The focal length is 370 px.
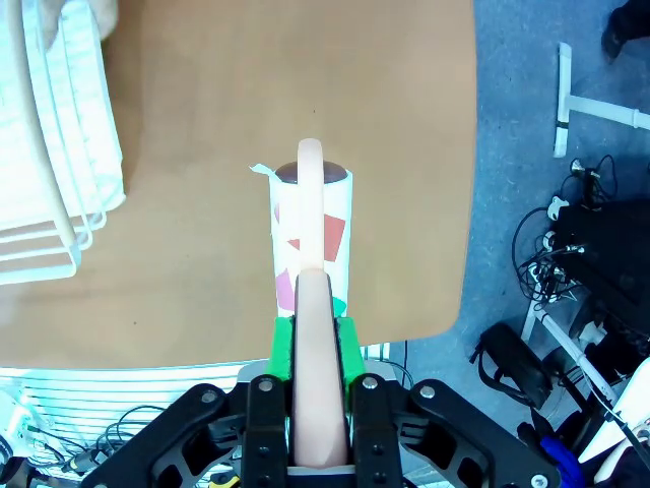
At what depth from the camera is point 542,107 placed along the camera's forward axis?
52.98 inches

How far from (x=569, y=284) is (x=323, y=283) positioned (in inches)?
81.30

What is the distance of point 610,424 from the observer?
1071mm

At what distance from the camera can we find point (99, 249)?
1.335 feet

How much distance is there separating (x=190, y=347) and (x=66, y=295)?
198 mm

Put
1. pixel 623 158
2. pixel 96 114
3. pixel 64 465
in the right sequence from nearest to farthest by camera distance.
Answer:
pixel 96 114
pixel 64 465
pixel 623 158

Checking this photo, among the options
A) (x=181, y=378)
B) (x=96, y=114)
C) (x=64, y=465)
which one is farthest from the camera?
(x=64, y=465)

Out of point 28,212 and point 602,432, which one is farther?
point 602,432

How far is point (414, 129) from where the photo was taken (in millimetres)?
401

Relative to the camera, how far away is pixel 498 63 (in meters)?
1.249

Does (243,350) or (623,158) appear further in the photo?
(623,158)

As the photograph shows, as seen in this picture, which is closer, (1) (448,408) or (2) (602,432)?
(1) (448,408)

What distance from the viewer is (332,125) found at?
15.21 inches

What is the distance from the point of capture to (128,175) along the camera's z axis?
0.375 meters

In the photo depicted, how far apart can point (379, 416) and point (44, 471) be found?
3.976 feet

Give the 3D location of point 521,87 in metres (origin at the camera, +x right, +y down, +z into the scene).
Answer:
(0.835, -0.692, 1.302)

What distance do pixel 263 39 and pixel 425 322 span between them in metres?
0.435

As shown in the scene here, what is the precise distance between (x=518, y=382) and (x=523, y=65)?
4.721ft

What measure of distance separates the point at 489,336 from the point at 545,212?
711mm

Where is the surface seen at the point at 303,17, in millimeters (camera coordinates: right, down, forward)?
(-23, -243, 330)

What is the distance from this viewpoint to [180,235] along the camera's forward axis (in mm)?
416

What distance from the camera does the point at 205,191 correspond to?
0.398 metres

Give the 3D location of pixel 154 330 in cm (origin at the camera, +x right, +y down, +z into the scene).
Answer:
(-23.9, 11.3, 46.9)
